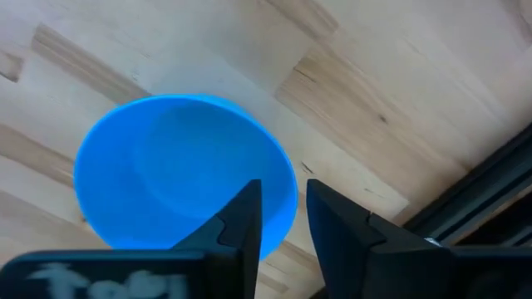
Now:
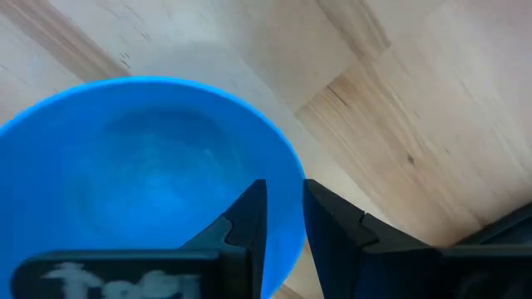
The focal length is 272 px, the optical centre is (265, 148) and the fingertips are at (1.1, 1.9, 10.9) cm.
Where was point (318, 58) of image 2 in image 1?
[282, 47]
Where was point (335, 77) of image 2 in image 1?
[299, 60]
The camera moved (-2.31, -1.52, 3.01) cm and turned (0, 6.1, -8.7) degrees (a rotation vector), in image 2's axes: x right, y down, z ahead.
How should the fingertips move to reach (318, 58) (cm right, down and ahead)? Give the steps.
Same point in image 1: (282, 47)
Lens distortion: small
Without the rotation = (282, 47) rotated by (0, -6.1, 8.7) degrees = (268, 49)
Disparity in x = 268 − 318 = -50 px
Pixels from centre = 268 − 265 = 3 px
Depth = (focal length × move right − pixels from centre × move ahead) / disparity = (272 × (-2.31) − 3 × 3.01) / (-50) = (-628.32 − 9.03) / (-50) = -637.35 / (-50) = 12.7 cm
Right of the camera = (x − centre x) × depth / focal length = (318 − 265) × 12.7 / 272 = 2.5 cm
Down from the camera = (y − centre y) × depth / focal length = (58 − 148) × 12.7 / 272 = -4.2 cm
From the fingertips = (right, down, depth) − fingertips = (2.5, -4.2, 12.7) − (1.1, 1.9, 10.9) = (1.4, -6.1, 1.8) cm
Is that point where the fingertips would close? no
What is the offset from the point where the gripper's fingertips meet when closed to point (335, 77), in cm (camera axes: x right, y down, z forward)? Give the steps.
Same point in image 1: (299, 60)
Lens distortion: small
Without the rotation = (299, 60) rotated by (0, -6.1, 8.7) degrees = (283, 65)
Disparity in x = 283 − 335 = -52 px
Pixels from centre = 283 − 265 = 18 px
Depth = (focal length × move right − pixels from centre × move ahead) / disparity = (272 × (-2.31) − 18 × 3.01) / (-52) = (-628.32 − 54.18) / (-52) = -682.5 / (-52) = 13.1 cm
Right of the camera = (x − centre x) × depth / focal length = (335 − 265) × 13.1 / 272 = 3.4 cm
Down from the camera = (y − centre y) × depth / focal length = (77 − 148) × 13.1 / 272 = -3.4 cm
From the fingertips = (right, down, depth) − fingertips = (3.4, -3.4, 13.1) − (1.1, 1.9, 10.9) = (2.3, -5.3, 2.2) cm
Is that point where the fingertips would close? no
